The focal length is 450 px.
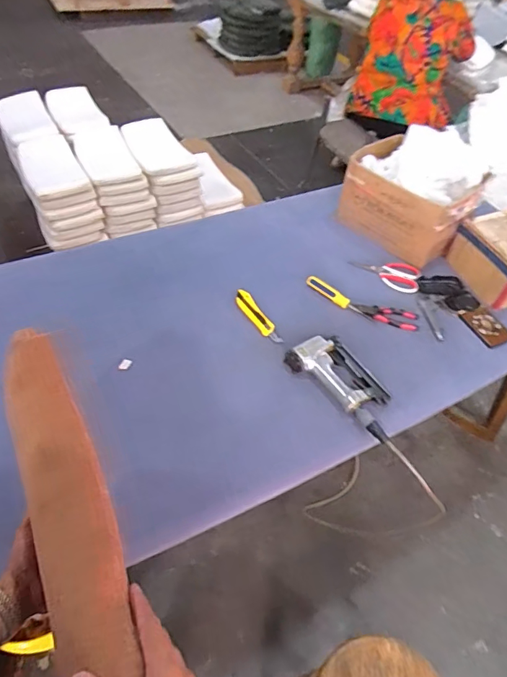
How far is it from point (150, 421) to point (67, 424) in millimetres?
375

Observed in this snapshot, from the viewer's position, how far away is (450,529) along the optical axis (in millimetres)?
1524

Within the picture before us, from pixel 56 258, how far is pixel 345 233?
78.7 cm

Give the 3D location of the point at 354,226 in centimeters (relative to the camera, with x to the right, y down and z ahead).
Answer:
(29.3, -32.3, 127.7)

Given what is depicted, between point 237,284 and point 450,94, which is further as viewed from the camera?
point 450,94

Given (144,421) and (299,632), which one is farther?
(299,632)

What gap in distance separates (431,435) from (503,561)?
1.544 feet

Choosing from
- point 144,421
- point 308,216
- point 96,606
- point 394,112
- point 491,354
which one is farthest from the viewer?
point 394,112

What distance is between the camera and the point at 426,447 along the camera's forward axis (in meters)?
1.753

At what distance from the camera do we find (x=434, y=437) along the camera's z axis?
5.827 feet

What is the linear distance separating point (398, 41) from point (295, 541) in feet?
7.185

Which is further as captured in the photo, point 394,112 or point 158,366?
point 394,112

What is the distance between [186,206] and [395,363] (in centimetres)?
141.2

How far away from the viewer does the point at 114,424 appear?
2.834 ft

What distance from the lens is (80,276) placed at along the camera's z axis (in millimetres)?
1137

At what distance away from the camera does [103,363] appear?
92.9cm

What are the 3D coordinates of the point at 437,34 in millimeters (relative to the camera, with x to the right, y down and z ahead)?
(837, -1384, 1969)

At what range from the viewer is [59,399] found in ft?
1.703

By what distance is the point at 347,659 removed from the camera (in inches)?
35.24

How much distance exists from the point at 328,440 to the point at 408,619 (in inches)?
32.25

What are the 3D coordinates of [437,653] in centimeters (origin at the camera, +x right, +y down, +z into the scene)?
(51.0, 87.0, 127.6)

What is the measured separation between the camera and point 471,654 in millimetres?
1309

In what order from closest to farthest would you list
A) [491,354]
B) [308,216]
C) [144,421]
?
[144,421], [491,354], [308,216]
